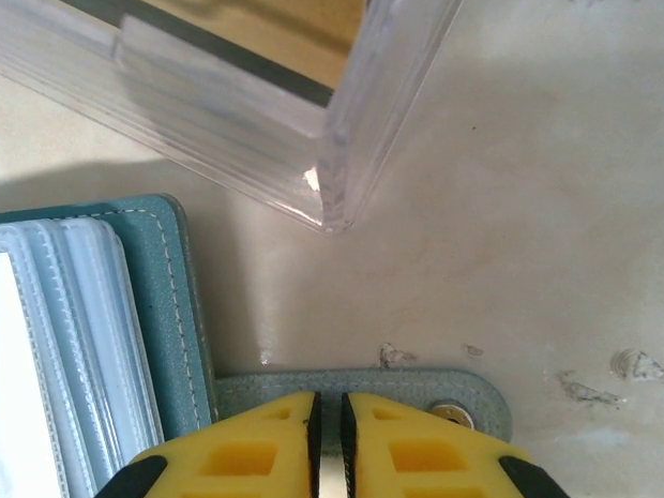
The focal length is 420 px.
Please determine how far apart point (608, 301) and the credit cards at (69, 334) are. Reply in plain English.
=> It's about 10.3cm.
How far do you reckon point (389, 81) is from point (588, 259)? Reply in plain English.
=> Best guess: 5.1cm.
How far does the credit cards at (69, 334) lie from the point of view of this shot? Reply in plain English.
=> Roughly 7.8cm from the viewpoint.
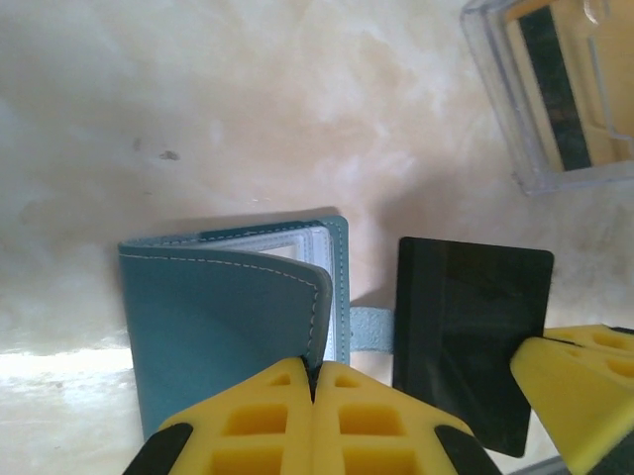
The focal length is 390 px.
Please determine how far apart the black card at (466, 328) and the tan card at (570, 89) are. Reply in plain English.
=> It's about 12.4cm.
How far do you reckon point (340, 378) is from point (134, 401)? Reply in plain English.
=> Best guess: 9.1cm.
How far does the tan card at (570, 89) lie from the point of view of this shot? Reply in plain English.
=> Roughly 17.9cm from the viewpoint.
